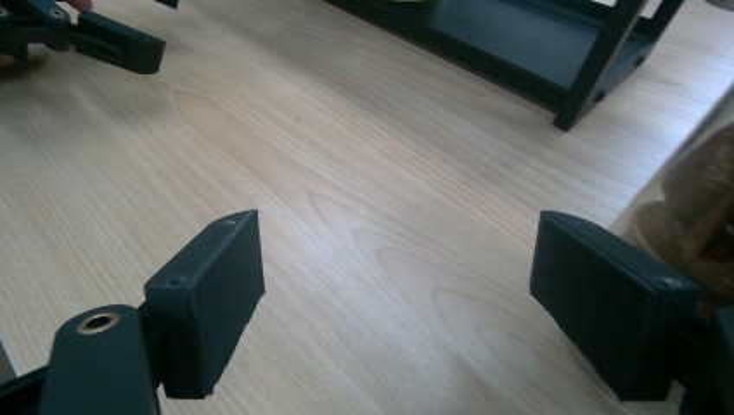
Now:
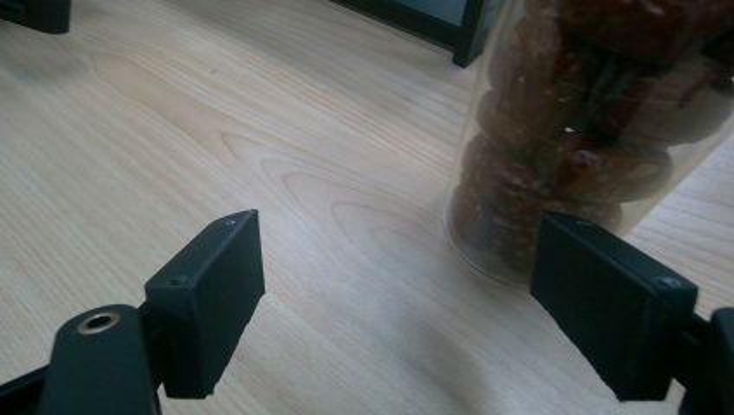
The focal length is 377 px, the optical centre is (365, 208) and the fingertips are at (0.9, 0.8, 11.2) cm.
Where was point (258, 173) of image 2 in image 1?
[350, 245]
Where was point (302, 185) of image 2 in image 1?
[398, 264]
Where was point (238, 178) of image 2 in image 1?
[327, 249]
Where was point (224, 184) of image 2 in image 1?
[313, 254]
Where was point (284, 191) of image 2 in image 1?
[379, 268]
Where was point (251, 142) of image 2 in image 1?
[341, 207]
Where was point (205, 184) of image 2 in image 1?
[293, 253]
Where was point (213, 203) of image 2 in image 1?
[301, 277]
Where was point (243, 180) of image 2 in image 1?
[333, 252]
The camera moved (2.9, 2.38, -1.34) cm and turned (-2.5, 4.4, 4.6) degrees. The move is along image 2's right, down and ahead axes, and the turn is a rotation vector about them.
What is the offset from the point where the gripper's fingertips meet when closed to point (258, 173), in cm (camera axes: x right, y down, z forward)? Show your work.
Match in image 1: (350, 245)
Lens distortion: small
With the camera's turn undone = (350, 245) rotated by (2.5, -4.4, -4.6) degrees = (323, 231)
Parallax in x = 323 − 258 = 65 px
Pixels from centre = 323 − 365 = -42 px
Depth = (focal length × move right − pixels from centre × move ahead) ÷ parallax = (377 × 2.9 − (-42) × (-1.34)) ÷ 65 = (1093.3 − 56.28) ÷ 65 = 1037.02 ÷ 65 = 16.0 cm
Right of the camera = (x − centre x) × depth ÷ focal length = (258 − 365) × 16.0 ÷ 377 = -4.5 cm
Down from the camera = (y − centre y) × depth ÷ focal length = (173 − 208) × 16.0 ÷ 377 = -1.5 cm
From the fingertips = (right, down, depth) − fingertips = (-4.5, -1.5, 16.0) − (0.9, 0.8, 11.2) = (-5.4, -2.3, 4.8) cm
Is that point where the fingertips would close? no
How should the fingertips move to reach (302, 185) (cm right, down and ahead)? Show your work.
Match in image 1: (398, 264)
Lens distortion: small
With the camera's turn undone = (398, 264) rotated by (2.5, -4.4, -4.6) degrees = (373, 245)
Parallax in x = 373 − 302 = 71 px
Pixels from centre = 373 − 365 = 8 px
Depth = (focal length × move right − pixels from centre × move ahead) ÷ parallax = (377 × 2.9 − 8 × (-1.34)) ÷ 71 = (1093.3 − (-10.72)) ÷ 71 = 1104.02 ÷ 71 = 15.5 cm
Right of the camera = (x − centre x) × depth ÷ focal length = (302 − 365) × 15.5 ÷ 377 = -2.6 cm
Down from the camera = (y − centre y) × depth ÷ focal length = (185 − 208) × 15.5 ÷ 377 = -0.9 cm
From the fingertips = (right, down, depth) − fingertips = (-2.6, -0.9, 15.5) − (0.9, 0.8, 11.2) = (-3.5, -1.7, 4.3) cm
Is that point where the fingertips would close? no
